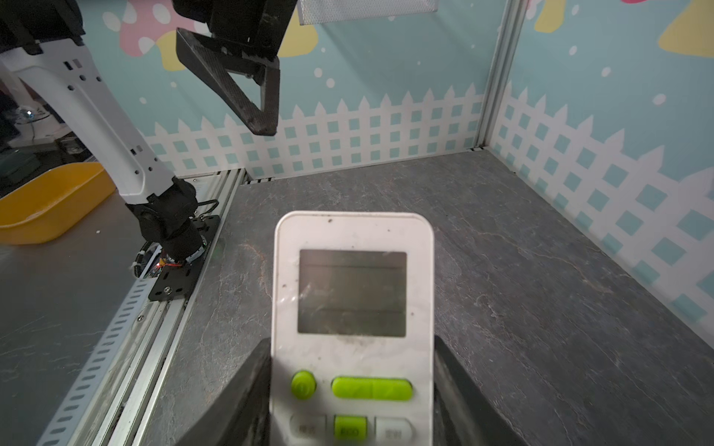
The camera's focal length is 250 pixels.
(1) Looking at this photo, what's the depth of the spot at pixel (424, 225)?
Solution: 0.086 meters
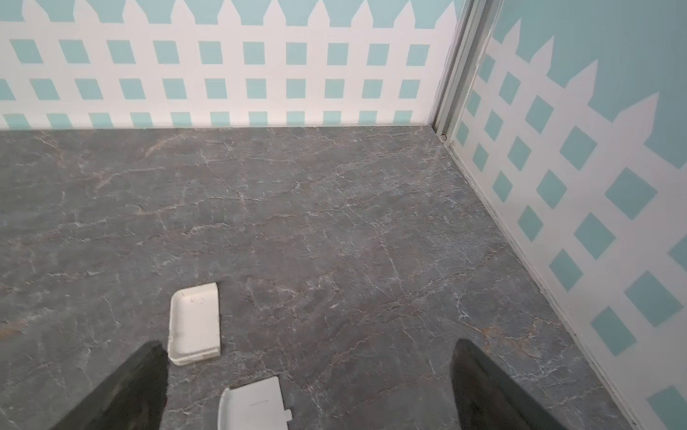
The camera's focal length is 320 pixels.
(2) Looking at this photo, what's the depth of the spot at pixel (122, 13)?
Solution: 0.358 meters
